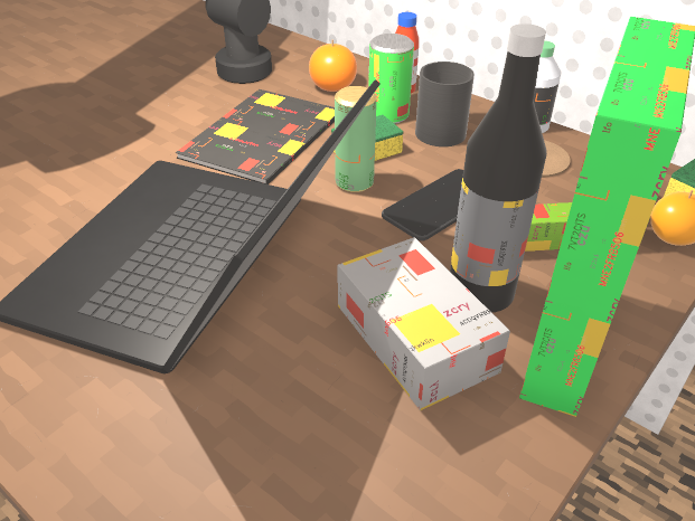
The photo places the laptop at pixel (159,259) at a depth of 794 mm.
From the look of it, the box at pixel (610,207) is 495 mm from the camera.
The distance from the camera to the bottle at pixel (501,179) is 634 mm.
